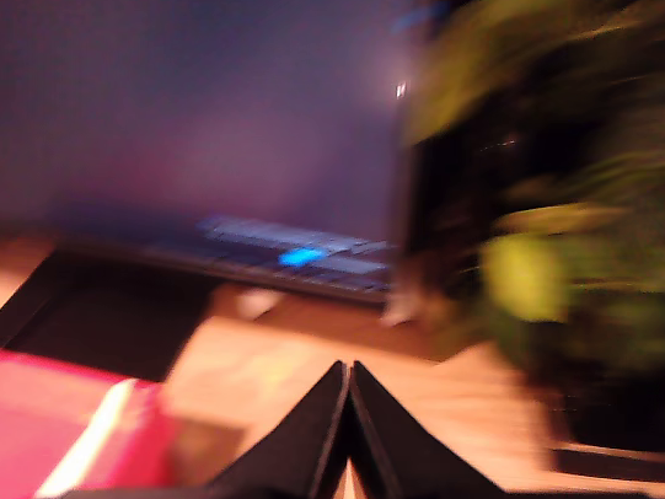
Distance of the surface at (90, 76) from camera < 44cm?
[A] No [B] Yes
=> [B]
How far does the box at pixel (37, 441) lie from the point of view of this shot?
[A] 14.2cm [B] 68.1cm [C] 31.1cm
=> [C]
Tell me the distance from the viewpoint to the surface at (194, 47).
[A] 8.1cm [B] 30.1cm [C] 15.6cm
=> [B]
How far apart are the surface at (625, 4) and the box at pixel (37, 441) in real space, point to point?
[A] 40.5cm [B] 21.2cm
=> [A]
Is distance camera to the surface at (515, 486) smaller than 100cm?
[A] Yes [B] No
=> [A]
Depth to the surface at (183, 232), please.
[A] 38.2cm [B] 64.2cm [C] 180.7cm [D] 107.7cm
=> [A]
